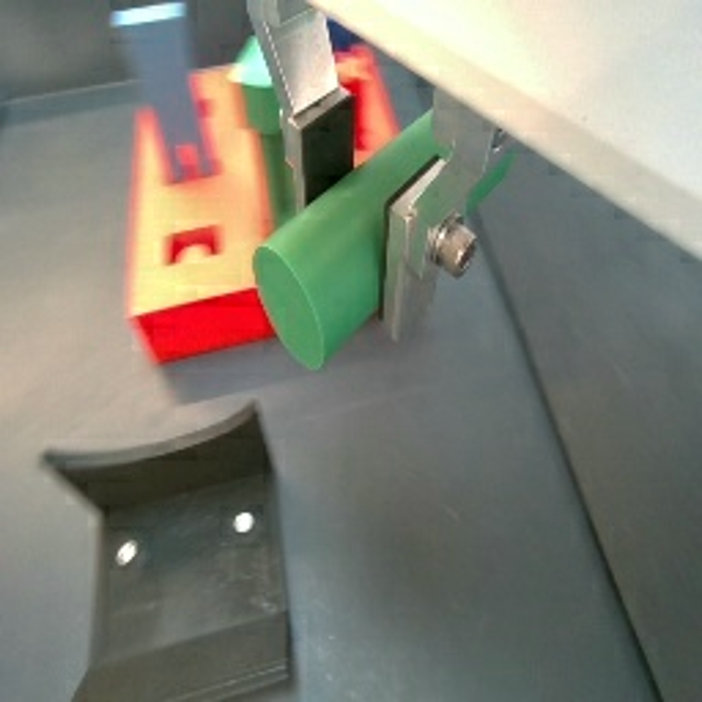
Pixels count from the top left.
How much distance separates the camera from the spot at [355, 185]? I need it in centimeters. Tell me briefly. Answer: Depth: 13.4cm.
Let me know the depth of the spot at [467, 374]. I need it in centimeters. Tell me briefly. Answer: Close to 34.1cm.
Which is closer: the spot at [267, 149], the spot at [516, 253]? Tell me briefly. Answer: the spot at [267, 149]
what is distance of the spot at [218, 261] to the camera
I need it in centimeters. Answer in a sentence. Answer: It's 32.7cm away.
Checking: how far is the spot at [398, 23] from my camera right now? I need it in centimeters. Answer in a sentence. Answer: Its depth is about 7.3cm.
